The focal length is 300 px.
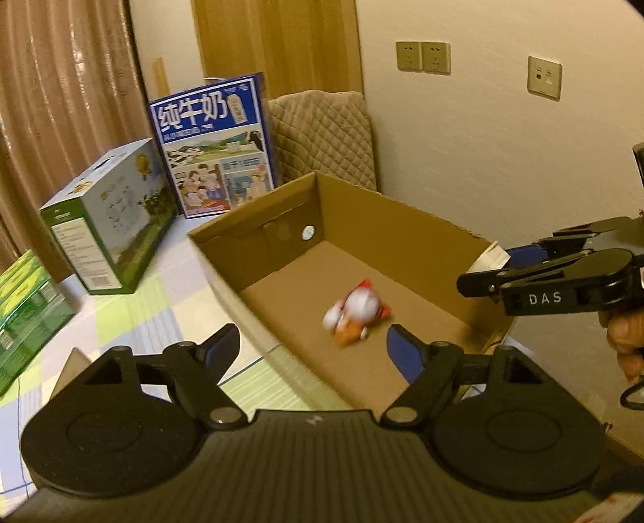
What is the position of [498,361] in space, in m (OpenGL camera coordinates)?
(0.057, -0.033, -0.076)

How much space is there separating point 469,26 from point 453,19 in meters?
0.047

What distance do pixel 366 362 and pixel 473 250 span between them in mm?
170

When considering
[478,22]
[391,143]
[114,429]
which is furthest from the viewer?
[391,143]

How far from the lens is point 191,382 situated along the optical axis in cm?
7.2

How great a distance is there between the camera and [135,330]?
394 mm

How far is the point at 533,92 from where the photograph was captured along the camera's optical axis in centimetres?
46.6

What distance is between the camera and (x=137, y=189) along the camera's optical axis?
49.5 centimetres

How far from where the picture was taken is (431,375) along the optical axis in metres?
0.076

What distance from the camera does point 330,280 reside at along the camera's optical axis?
17.19 inches

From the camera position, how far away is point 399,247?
14.85 inches

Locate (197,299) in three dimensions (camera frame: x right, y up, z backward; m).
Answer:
(-0.180, -0.068, -0.438)

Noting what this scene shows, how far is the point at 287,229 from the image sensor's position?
1.459 ft

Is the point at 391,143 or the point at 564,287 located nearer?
the point at 564,287

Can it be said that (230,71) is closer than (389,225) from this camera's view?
No

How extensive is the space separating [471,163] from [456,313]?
1.775ft

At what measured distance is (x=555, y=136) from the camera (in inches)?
18.69

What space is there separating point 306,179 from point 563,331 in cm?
82.5

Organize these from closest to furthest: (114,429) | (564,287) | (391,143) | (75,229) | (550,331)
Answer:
1. (114,429)
2. (564,287)
3. (75,229)
4. (550,331)
5. (391,143)

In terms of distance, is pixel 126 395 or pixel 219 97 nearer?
pixel 126 395

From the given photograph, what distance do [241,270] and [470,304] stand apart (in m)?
0.309

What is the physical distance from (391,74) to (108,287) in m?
0.888

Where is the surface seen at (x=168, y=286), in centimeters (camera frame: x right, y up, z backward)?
(-24.9, -5.2, -46.8)
